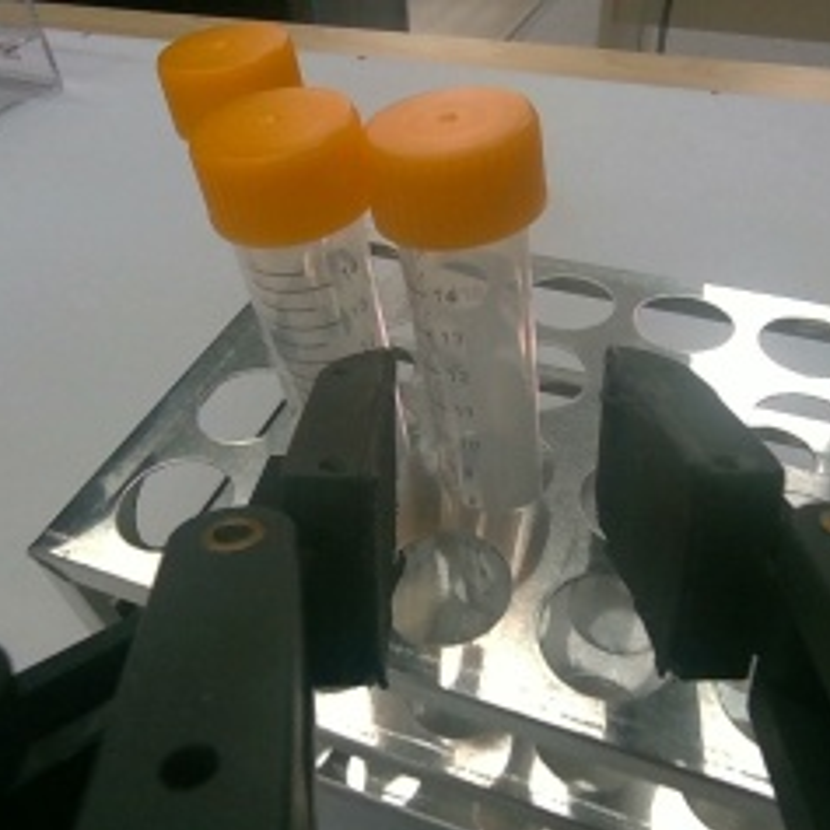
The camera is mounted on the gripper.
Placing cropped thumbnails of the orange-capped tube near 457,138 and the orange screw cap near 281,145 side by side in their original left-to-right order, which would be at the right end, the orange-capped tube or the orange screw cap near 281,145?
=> the orange-capped tube
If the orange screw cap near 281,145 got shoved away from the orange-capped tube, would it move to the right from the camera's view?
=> no
